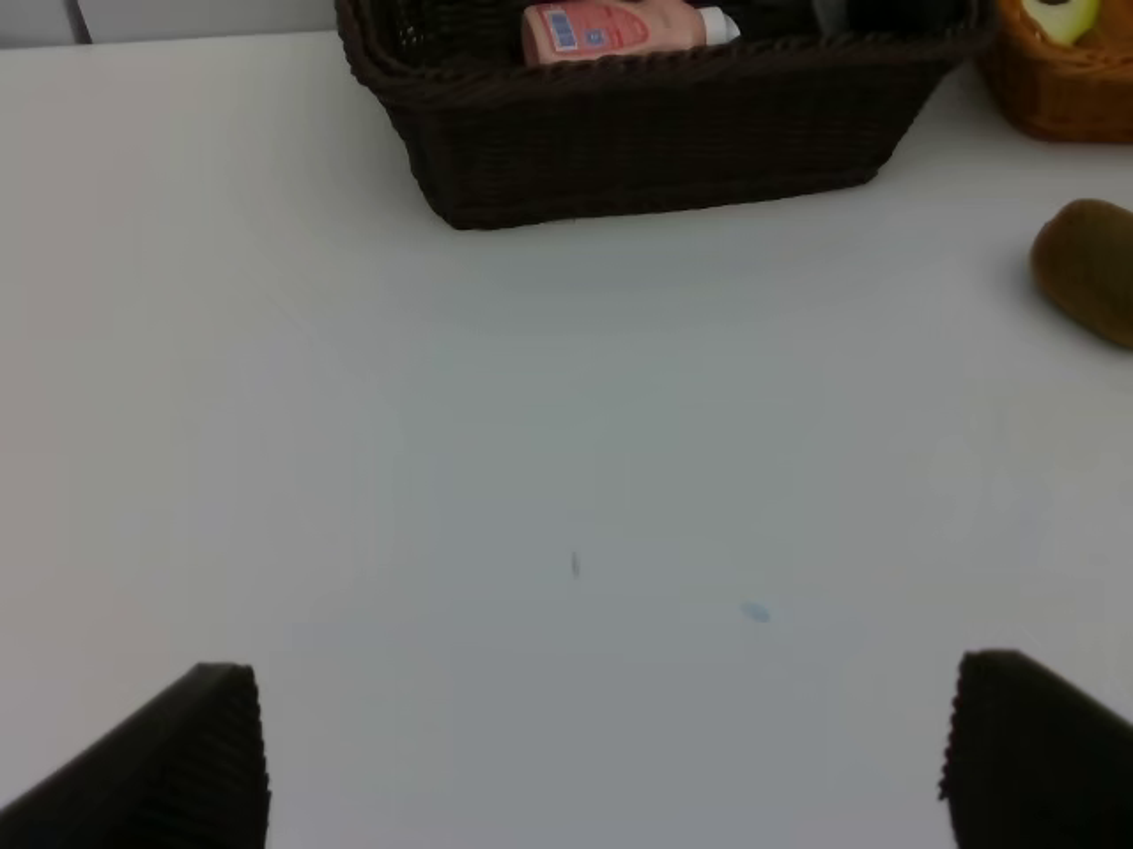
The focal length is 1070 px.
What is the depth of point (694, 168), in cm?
53.3
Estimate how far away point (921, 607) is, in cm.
41.9
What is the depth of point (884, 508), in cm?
45.0
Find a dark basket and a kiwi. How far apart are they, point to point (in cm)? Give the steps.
Dark basket: pixel (655, 124), depth ≈ 49.7 cm
Kiwi: pixel (1089, 267), depth ≈ 49.8 cm
Gap in the image plane ≈ 21.0 cm
Depth gap = 49.8 − 49.7 = 0.1 cm
Distance = √(gap in the image plane² + depth gap²) = √(21.0² + 0.1²) = 21.0 cm
